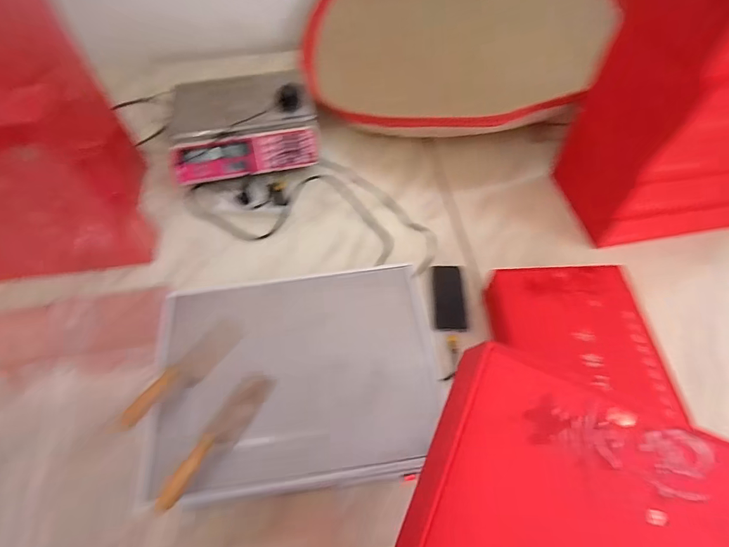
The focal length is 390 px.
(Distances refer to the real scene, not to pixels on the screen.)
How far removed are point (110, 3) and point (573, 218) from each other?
1.40 meters

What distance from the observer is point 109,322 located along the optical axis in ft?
2.49

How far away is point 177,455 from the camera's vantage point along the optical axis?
0.52 meters

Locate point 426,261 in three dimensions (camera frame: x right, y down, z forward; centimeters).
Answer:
(12.6, -2.5, 78.7)

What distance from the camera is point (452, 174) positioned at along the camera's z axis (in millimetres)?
961

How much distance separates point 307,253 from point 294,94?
39.1cm

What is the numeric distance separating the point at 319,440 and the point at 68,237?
0.67 m

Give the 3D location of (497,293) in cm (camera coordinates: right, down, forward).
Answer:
(24.5, 3.7, 72.1)

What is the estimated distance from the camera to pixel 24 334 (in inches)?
28.99

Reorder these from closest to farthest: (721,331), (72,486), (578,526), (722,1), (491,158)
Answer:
(578,526), (722,1), (72,486), (721,331), (491,158)

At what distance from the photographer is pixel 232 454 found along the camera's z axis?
518mm

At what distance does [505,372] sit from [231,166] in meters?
0.80

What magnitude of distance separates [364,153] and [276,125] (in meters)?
0.23

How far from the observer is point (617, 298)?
2.188 ft

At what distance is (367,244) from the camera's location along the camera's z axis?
2.919 feet

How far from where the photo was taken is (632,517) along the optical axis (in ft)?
1.00

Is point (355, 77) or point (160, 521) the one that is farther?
point (355, 77)

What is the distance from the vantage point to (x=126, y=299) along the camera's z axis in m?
0.79

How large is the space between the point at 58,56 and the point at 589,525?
3.332 ft

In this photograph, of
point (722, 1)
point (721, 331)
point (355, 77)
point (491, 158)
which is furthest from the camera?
point (355, 77)

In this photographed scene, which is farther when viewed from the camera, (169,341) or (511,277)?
(511,277)

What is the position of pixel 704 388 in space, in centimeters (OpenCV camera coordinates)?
(63.7, 21.5, 73.0)

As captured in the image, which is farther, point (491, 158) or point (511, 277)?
point (491, 158)
